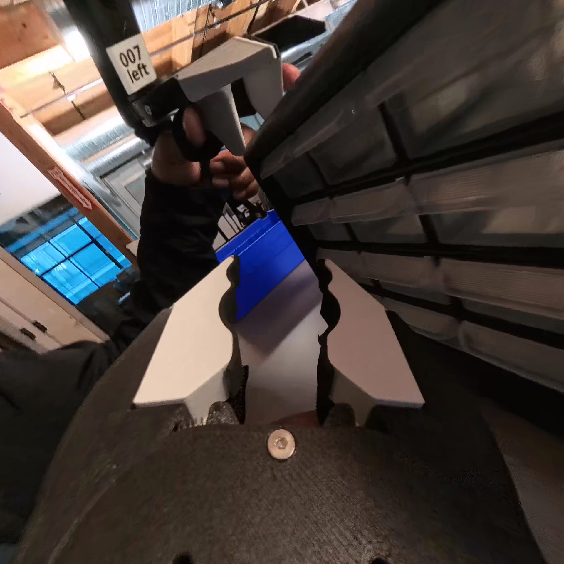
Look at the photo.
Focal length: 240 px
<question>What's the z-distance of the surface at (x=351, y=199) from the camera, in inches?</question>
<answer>5.8</answer>
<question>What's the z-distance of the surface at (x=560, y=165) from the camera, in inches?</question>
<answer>2.7</answer>
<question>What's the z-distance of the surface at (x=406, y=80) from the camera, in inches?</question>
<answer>3.3</answer>
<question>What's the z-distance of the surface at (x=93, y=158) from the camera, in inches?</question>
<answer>165.7</answer>
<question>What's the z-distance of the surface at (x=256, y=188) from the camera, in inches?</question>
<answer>9.8</answer>
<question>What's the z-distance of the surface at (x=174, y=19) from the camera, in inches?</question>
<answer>127.7</answer>
